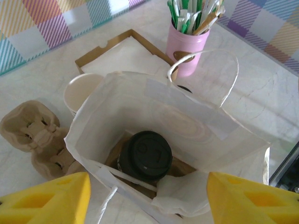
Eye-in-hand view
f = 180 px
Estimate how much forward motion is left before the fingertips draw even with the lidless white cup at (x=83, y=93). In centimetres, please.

26.9 cm

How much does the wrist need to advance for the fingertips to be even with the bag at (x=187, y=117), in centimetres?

17.2 cm

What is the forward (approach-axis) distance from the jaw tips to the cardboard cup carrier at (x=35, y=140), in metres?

0.262 m

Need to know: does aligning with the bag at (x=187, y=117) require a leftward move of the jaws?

nope

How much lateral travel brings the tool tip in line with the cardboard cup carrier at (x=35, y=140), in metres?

left 0.243 m

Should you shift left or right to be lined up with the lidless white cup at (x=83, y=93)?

left

